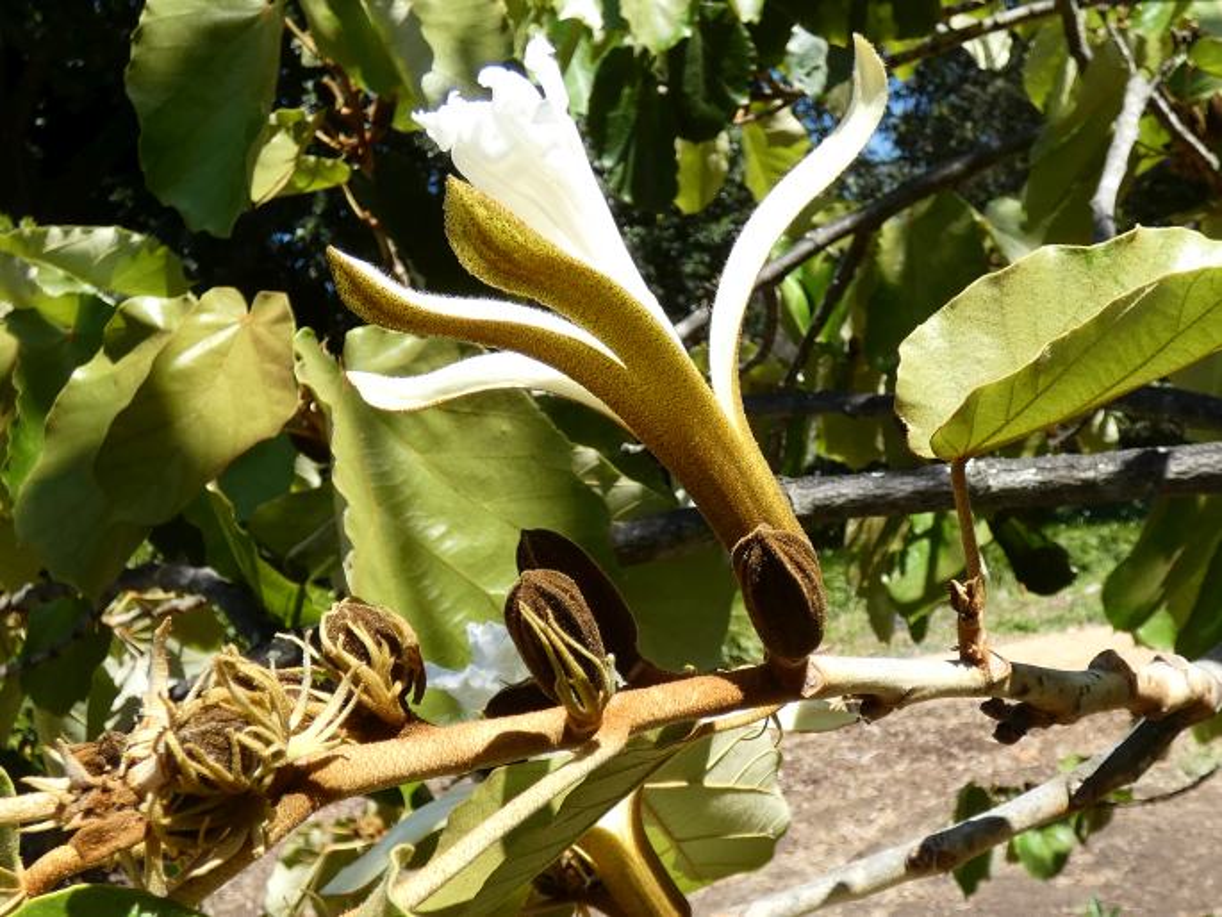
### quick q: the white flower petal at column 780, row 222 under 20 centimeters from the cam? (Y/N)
N

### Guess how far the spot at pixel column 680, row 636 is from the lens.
67.5 centimeters

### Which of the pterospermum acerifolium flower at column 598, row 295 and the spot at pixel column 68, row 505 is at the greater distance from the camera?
The spot at pixel column 68, row 505

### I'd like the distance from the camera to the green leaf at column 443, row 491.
60.9 centimeters

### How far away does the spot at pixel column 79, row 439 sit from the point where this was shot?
65.2 centimeters

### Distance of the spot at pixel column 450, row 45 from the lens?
69.3 centimeters

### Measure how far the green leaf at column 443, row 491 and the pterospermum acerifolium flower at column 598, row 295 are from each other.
24.2 centimeters

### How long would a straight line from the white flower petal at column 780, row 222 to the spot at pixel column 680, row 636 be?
27.5 centimeters

